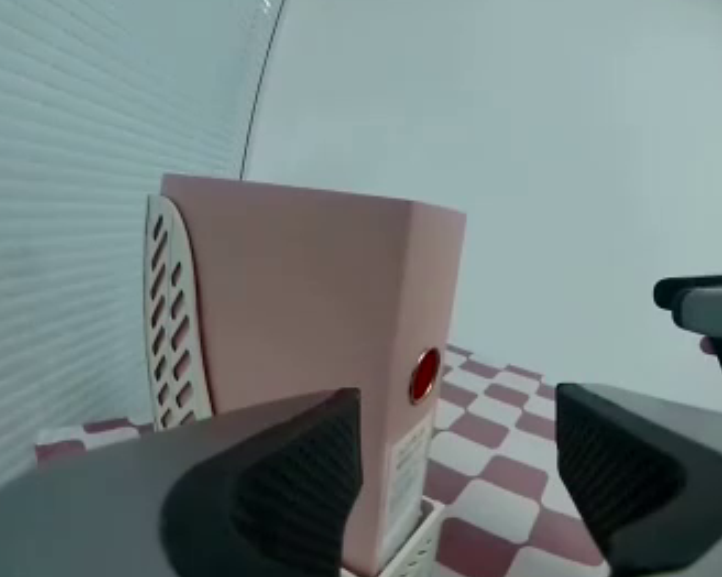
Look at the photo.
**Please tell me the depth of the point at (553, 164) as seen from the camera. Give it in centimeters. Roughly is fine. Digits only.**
95

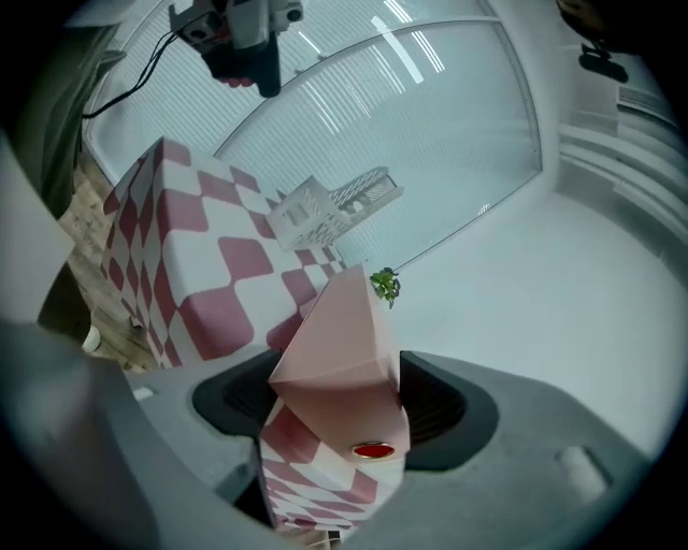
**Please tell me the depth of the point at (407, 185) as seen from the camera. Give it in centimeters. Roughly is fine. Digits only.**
71

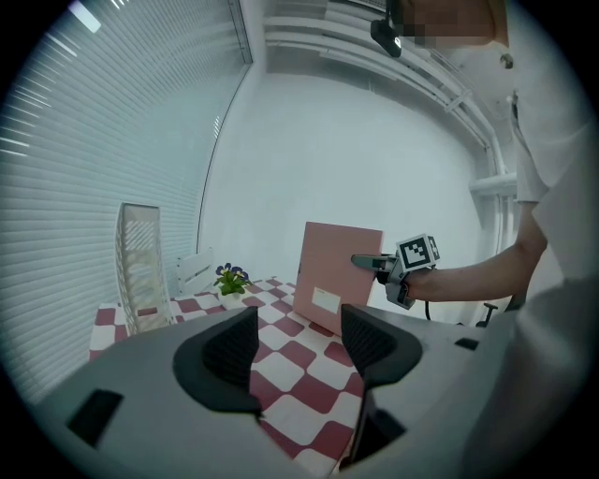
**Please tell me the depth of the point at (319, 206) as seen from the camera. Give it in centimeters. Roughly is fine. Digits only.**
102

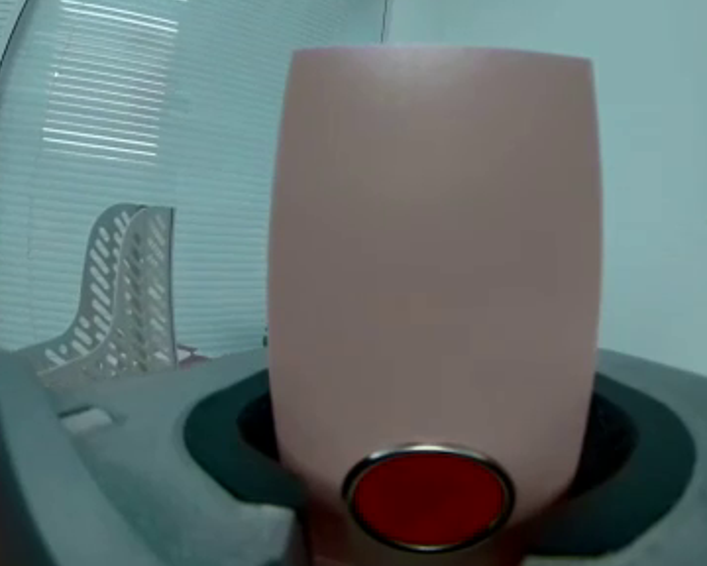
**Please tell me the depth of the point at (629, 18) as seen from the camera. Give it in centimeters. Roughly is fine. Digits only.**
30

